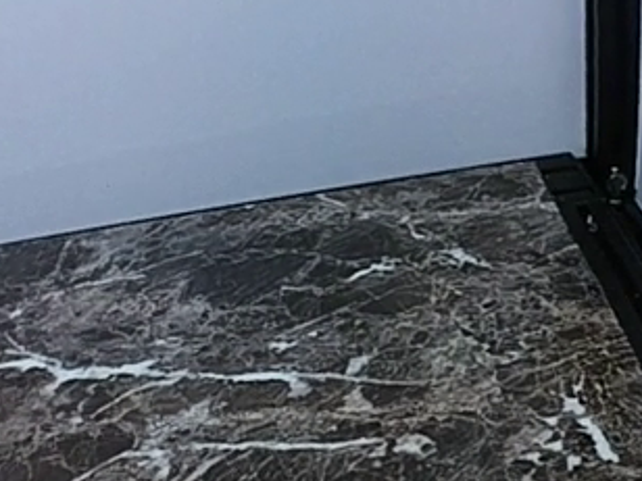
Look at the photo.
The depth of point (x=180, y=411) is 13 inches.
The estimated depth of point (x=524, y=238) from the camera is 15 inches.
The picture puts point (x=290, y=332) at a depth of 14 inches.
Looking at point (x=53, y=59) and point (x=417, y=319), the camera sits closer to point (x=417, y=319).
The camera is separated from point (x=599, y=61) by 17 inches.
